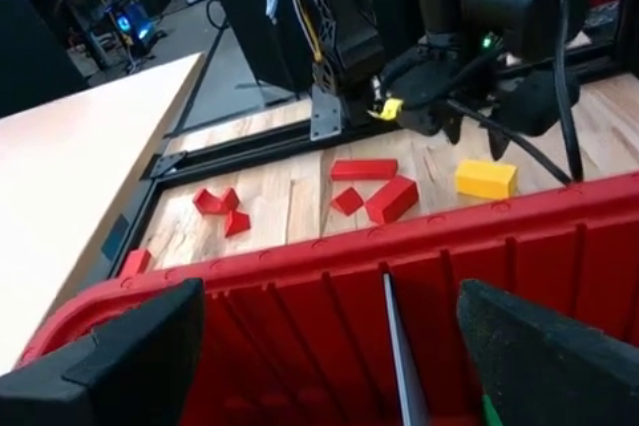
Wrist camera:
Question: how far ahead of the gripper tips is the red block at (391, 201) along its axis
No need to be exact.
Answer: ~16 inches.

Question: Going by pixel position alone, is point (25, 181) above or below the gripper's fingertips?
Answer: Above.

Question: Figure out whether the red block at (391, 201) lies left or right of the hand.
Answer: Right.

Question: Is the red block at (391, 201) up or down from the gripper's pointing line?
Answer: Down.

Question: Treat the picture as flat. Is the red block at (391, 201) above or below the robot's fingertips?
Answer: Above.

